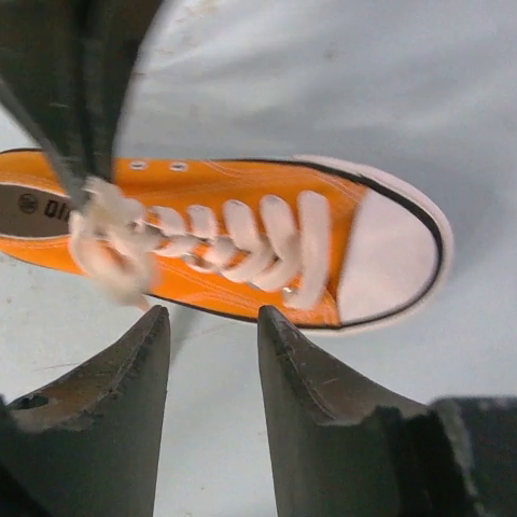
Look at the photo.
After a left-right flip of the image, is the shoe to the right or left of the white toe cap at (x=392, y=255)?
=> Right.
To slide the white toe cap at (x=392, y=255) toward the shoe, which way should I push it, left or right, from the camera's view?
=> Left.
